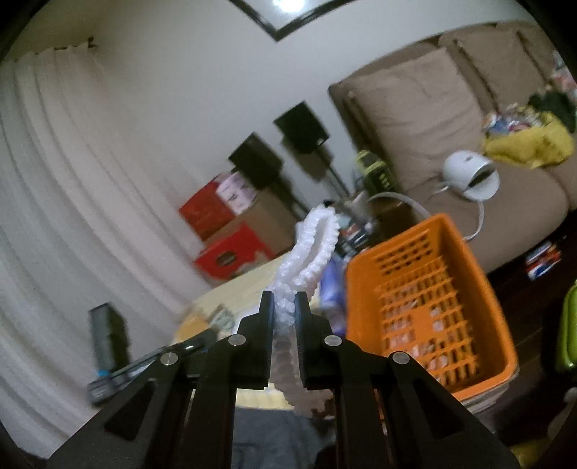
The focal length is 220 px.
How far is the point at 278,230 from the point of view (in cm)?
100.2

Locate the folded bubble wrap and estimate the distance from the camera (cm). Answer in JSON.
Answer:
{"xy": [310, 253], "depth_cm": 13.6}

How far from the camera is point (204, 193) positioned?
96.6cm

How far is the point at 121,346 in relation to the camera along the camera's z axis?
0.174 m

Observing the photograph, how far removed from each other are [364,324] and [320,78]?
1.122 meters

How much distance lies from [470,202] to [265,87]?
106.7cm

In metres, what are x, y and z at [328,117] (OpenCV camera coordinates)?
(0.240, -0.637, 1.028)

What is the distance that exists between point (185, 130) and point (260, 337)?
1.384 meters

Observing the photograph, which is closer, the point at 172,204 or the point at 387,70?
the point at 387,70

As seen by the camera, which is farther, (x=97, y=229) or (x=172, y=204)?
(x=172, y=204)

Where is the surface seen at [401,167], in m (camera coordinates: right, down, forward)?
(0.454, -0.276, 0.737)

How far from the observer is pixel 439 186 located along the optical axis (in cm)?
62.7

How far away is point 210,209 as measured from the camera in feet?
3.255

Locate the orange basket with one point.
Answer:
(480, 289)

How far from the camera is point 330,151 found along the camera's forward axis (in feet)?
3.711

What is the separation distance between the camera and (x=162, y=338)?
790 millimetres

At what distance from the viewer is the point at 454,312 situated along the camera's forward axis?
0.916 ft

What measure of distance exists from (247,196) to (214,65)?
0.798m
